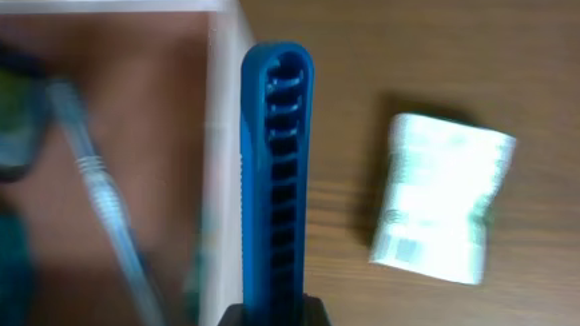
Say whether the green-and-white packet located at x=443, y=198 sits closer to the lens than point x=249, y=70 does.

nope

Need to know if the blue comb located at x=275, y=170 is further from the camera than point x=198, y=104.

nope

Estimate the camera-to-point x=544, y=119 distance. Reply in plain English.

The depth is 26.9 centimeters.

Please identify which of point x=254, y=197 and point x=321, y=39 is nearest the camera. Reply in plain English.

Point x=254, y=197 is in front.

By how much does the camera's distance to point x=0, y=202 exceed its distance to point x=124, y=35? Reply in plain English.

Roughly 3.7 centimeters.

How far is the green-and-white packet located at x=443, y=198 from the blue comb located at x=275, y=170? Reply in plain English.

Straight line: 18.2 centimeters.

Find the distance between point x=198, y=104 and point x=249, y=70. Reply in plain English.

21.9 centimeters or so.

